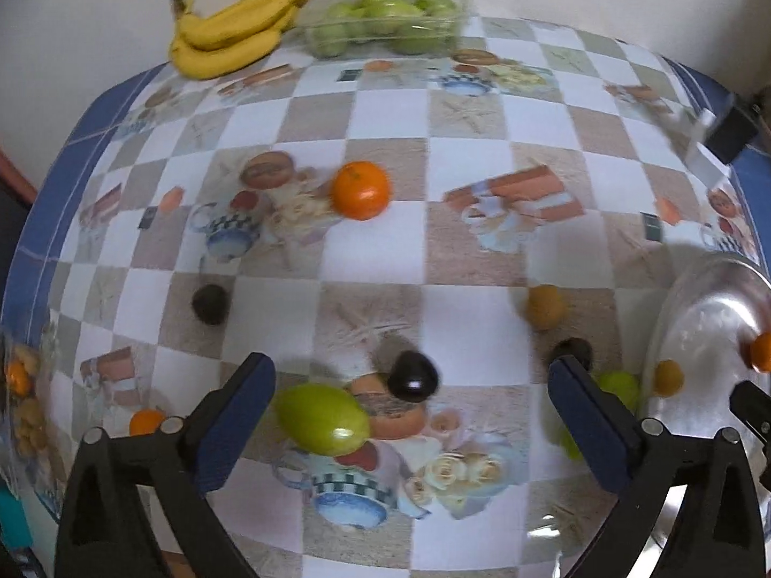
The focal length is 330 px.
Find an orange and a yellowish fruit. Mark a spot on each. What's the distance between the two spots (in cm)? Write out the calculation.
Orange: pixel (359, 185), depth: about 19.9 cm
Yellowish fruit: pixel (547, 306), depth: about 17.5 cm
Offset across the image: about 13.1 cm
Depth offset = 19.9 - 17.5 = 2.4 cm
Total distance = sqrt(offset across the image^2 + depth offset^2) = sqrt(13.1^2 + 2.4^2) = 13.3 cm
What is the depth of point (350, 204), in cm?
20.2
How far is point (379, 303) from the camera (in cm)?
20.1
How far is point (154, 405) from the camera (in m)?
0.173
